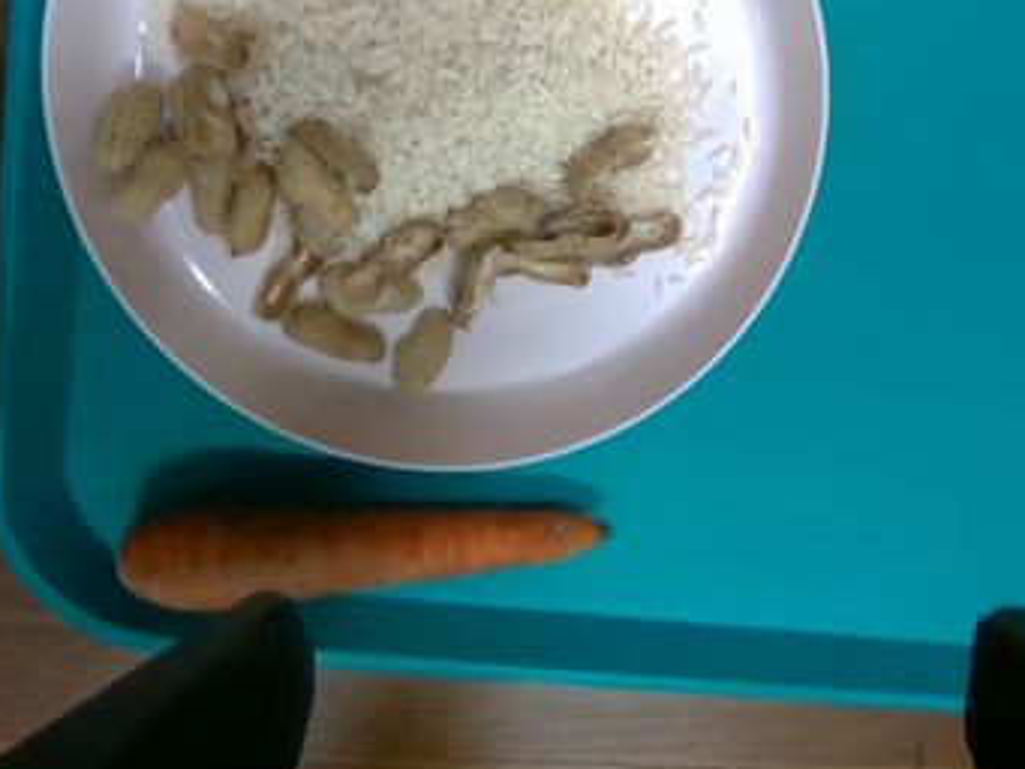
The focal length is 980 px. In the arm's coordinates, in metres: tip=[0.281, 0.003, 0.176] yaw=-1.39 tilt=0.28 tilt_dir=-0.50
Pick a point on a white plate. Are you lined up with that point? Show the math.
White plate: at (575, 358)
Where the gripper would land: (526, 273)
Offset right in the image: about 0.014 m
Offset up in the image: about -0.027 m
Image right, in the arm's axes = (cos(yaw), sin(yaw)) = (cos(-1.39), sin(-1.39)) = (0.180, -0.984)
Image up, in the arm's axes = (-sin(yaw), cos(yaw)) = (0.984, 0.180)
Move = offset right * image right + offset up * image up = 0.014 * (0.180, -0.984) + (-0.027) * (0.984, 0.180) = (-0.024, -0.019) m
Target = tip + move = (0.281, 0.003) + (-0.024, -0.019) = (0.257, -0.016) m
Length of the move = sqrt((-0.024)^2 + (-0.019)^2) = 0.031 m
Lined up (within 0.02 m)? 0.031 >= 0.02, so no
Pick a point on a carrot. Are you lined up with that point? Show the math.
Carrot: at (202, 557)
Where the gripper would land: (526, 273)
Offset right in the image: about -0.085 m
Offset up in the image: about -0.072 m
Image right, in the arm's axes = (cos(yaw), sin(yaw)) = (cos(-1.39), sin(-1.39)) = (0.180, -0.984)
Image up, in the arm's axes = (-sin(yaw), cos(yaw)) = (0.984, 0.180)
Move = offset right * image right + offset up * image up = -0.085 * (0.180, -0.984) + (-0.072) * (0.984, 0.180) = (-0.086, 0.071) m
Target = tip + move = (0.281, 0.003) + (-0.086, 0.071) = (0.195, 0.074) m
Length of the move = sqrt((-0.086)^2 + 0.071^2) = 0.112 m
Lined up (within 0.02 m)? 0.112 >= 0.02, so no
